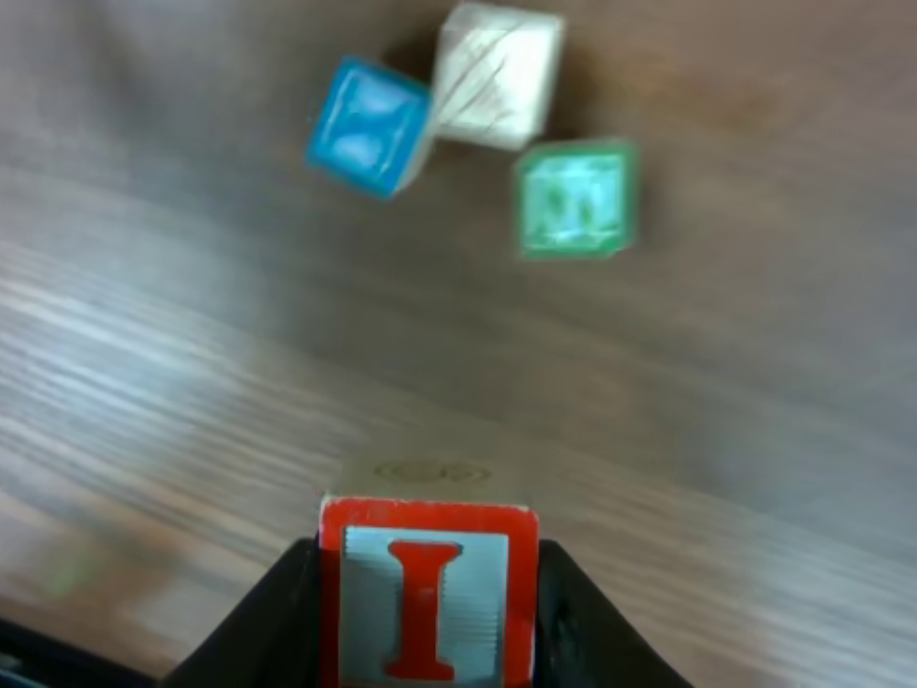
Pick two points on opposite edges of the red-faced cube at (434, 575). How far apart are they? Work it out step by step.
Actual size ≈ 2.9 cm
Edge pixels: (321, 574), (535, 576)
Size in pixels = √((535 - 321)² + (576 - 574)²) = 214 px
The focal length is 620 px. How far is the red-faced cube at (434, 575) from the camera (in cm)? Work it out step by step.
Distance from the camera = focal length · actual size / size in pixels = 620 · 2.9 / 214 = 8.4 cm
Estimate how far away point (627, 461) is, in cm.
23.8
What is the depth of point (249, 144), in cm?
22.1
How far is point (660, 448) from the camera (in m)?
0.233
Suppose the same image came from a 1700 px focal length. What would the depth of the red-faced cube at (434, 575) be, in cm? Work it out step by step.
Distance from the camera = focal length · actual size / size in pixels = 1700 · 2.9 / 214 = 23.0 cm
